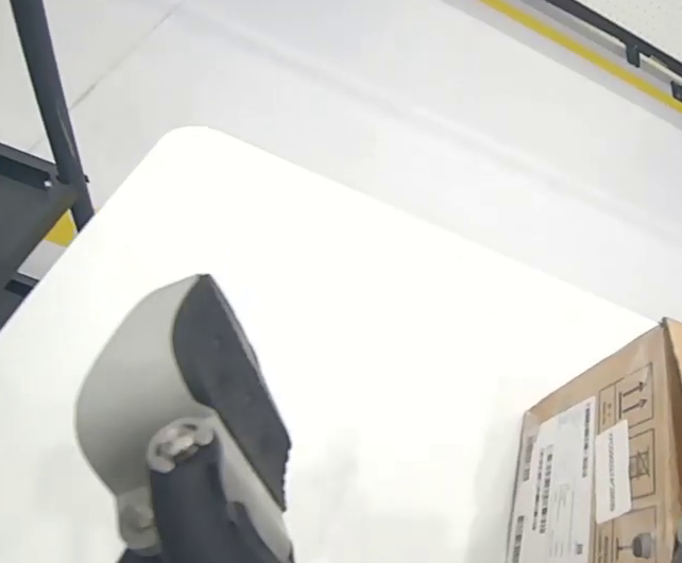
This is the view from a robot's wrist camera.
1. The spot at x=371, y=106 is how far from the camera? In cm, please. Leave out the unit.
146.8
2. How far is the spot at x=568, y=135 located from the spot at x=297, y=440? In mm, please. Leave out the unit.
1651
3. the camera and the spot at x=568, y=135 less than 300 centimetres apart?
Yes
